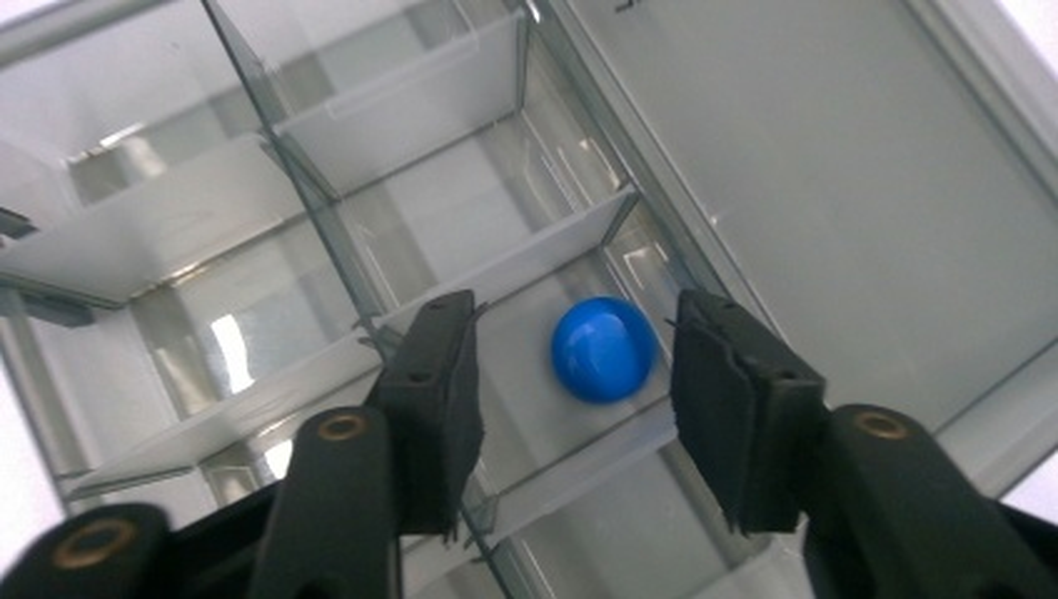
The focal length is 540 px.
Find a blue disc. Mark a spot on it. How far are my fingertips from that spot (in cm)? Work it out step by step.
Where the fingertips would meet: at (571, 330), depth ≈ 11.2 cm
Blue disc: at (605, 348), depth ≈ 13.5 cm
Ahead = object depth − fingertip depth = 13.5 − 11.2 = 2.3 cm
Right of the fingertips ≈ 1.0 cm
Down from the fingertips ≈ 0.6 cm
Straight-line distance = √(ahead² + right² + down²) = √(2.3² + 1.0² + 0.6²) = 2.6 cm
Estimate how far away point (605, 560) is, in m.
0.143
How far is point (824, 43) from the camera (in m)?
0.168
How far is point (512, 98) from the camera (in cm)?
15.4
